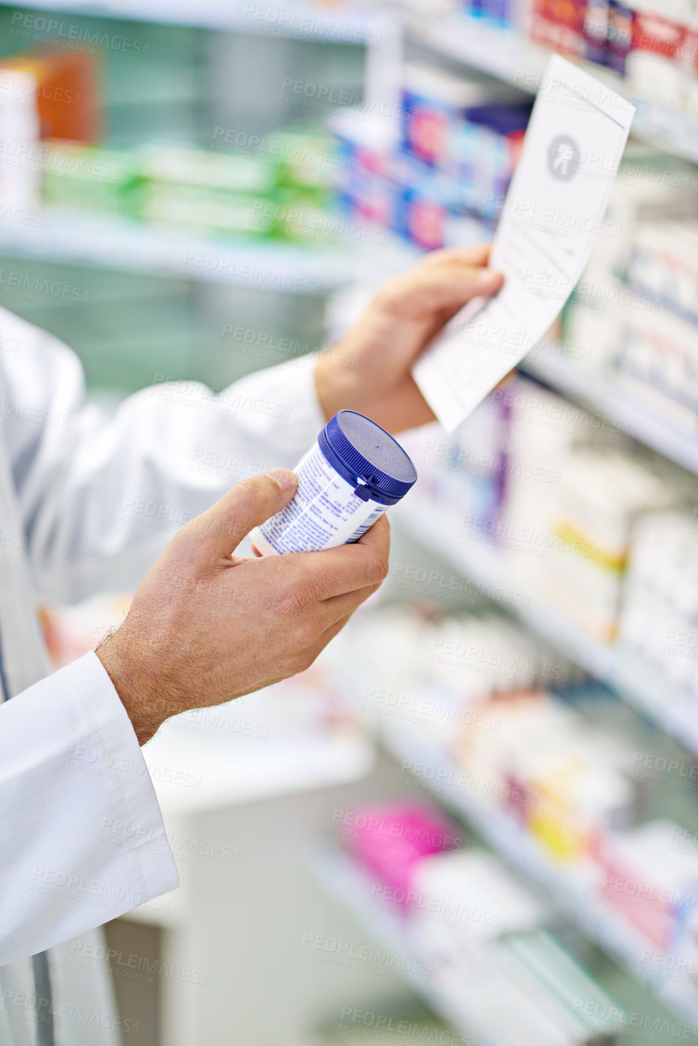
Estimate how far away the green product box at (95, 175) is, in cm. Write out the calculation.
Endpoints: (41, 170), (137, 185)
Actual size ≈ 22.2 cm
Size in the image = √((137 − 41)² + (185 − 170)²) = 97 px
Focal length ≈ 1060 px
Depth = focal length × actual size ÷ size in the image = 1060 × 22.2 ÷ 97 = 242.6 cm
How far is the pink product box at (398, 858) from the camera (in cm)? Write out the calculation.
Endpoints: (343, 821), (412, 898)
Actual size ≈ 22.6 cm
Size in the image = √((412 − 343)² + (898 − 821)²) = 103 px
Depth = focal length × actual size ÷ size in the image = 1060 × 22.6 ÷ 103 = 232.6 cm
